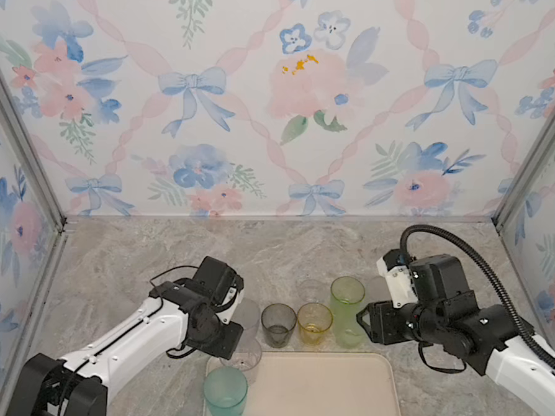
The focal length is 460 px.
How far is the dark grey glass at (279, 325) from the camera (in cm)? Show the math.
Edges: (279, 302), (279, 348)
Actual span ≈ 9.7 cm
Apparent span = 348 - 302 = 46 px
Distance = focal length * actual span / apparent span = 460 * 9.7 / 46 = 97.0 cm
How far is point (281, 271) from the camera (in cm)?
114.2
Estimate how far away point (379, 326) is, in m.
0.728
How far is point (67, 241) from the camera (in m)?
1.222
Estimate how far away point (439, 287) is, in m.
0.627
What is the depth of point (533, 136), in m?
1.096
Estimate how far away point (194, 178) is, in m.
1.192
